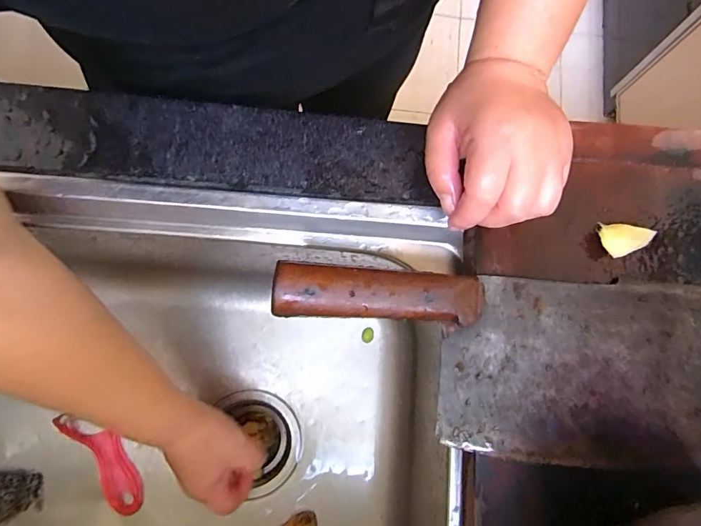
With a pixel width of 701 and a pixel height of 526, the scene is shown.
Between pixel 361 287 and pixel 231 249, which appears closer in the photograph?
pixel 361 287

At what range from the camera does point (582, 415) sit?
262 mm

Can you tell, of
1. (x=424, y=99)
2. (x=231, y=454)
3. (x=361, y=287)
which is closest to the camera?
(x=361, y=287)

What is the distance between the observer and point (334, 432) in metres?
0.475

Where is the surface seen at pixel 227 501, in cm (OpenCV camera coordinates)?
(-11.0, 21.9, 41.5)

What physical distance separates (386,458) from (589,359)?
0.265 m

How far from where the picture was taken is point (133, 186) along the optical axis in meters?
0.317

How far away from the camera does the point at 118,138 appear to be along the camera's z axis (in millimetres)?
329

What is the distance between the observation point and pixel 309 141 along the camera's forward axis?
32.5cm

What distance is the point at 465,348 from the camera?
0.869 ft

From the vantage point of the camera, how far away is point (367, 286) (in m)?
0.255

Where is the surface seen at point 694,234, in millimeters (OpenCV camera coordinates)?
(239, -20, 279)

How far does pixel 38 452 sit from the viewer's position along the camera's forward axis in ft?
1.555

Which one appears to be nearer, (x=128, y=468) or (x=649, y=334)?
(x=649, y=334)

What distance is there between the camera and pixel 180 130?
328mm

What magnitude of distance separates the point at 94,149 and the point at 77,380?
158mm

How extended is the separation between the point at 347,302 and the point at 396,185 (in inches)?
4.26

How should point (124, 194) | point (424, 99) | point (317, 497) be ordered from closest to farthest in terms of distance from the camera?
point (124, 194), point (317, 497), point (424, 99)

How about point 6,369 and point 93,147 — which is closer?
point 6,369

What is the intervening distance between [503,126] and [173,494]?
477 millimetres

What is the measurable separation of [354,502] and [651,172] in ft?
1.352

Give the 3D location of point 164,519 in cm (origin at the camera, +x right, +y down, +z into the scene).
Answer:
(-18.5, 25.9, 46.4)

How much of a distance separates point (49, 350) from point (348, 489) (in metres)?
0.311
